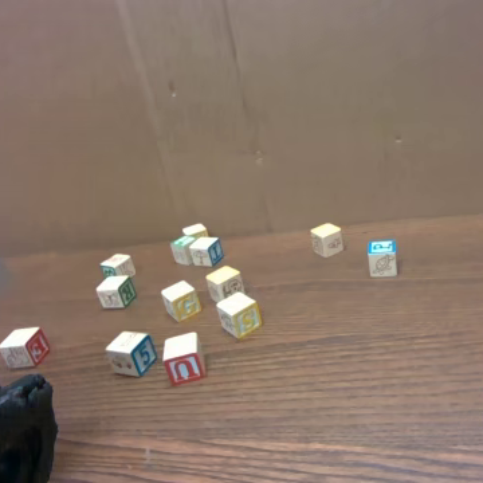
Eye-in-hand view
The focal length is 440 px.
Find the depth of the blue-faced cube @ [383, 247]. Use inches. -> Maybe 19.0 in.
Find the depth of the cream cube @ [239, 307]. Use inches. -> Maybe 16.8 in.
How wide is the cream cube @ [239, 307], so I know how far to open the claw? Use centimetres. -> My estimate is 4.1 cm.
